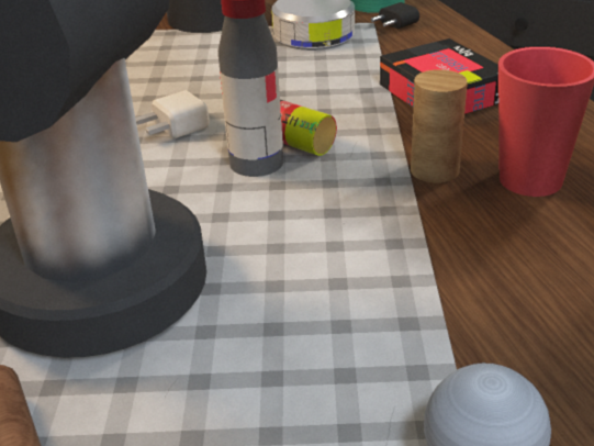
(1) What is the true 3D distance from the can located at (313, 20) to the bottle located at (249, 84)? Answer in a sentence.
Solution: The distance of the can located at (313, 20) from the bottle located at (249, 84) is about 0.248 m.
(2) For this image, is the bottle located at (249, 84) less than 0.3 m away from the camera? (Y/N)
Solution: N
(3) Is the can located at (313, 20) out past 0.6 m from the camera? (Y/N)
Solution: Y
